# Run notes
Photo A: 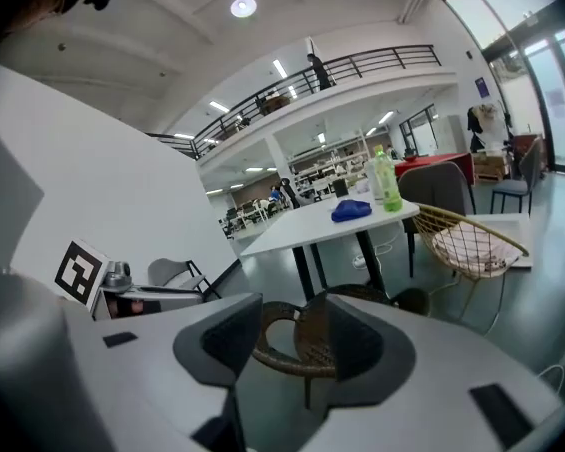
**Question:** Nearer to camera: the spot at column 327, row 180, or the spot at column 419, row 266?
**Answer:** The spot at column 419, row 266

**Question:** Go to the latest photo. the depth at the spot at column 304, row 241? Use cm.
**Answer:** 52 centimeters

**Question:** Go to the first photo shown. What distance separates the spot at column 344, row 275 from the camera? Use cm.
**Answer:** 133 centimeters

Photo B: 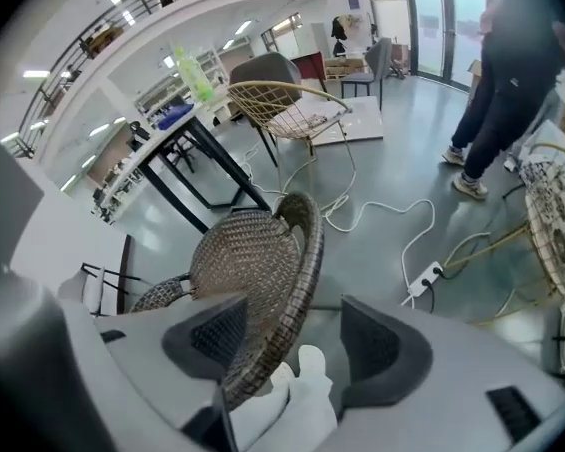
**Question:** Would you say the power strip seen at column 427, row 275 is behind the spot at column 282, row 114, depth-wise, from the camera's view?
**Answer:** No

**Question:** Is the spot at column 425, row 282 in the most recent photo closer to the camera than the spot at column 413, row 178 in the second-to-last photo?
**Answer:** Yes

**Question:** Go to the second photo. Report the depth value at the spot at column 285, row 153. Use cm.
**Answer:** 137 centimeters

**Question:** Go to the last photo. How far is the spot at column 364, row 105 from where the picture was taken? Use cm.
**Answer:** 104 centimeters

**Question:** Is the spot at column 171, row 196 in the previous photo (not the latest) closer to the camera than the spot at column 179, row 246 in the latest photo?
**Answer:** No

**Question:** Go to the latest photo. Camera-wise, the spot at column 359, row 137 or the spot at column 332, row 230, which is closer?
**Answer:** The spot at column 332, row 230

